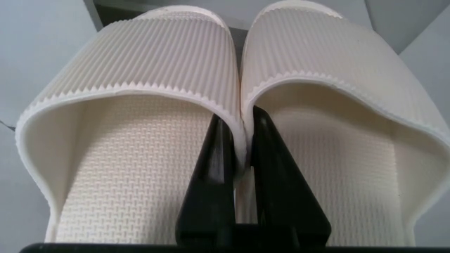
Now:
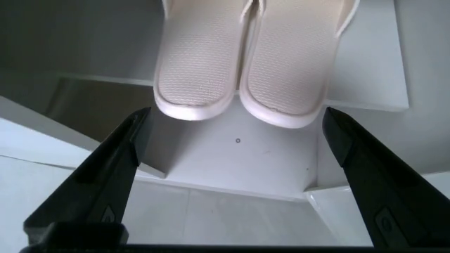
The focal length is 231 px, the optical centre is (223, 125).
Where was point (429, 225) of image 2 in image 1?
on the gripper
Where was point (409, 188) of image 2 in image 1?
on the gripper
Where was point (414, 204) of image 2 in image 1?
on the gripper
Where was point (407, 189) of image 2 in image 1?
on the gripper
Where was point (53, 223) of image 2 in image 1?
on the gripper
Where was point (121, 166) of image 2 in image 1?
on the gripper
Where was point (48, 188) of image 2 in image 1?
[13, 176]
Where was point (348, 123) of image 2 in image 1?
on the gripper
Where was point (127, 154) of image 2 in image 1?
on the gripper
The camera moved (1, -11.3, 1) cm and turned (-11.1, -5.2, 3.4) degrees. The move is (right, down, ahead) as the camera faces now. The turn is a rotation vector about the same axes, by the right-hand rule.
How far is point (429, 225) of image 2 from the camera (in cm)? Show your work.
Match in image 1: it moves with the camera, so can't triangulate
Depth ≈ 6.3 cm
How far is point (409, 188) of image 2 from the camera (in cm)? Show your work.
Match in image 1: it moves with the camera, so can't triangulate
Depth ≈ 7.4 cm
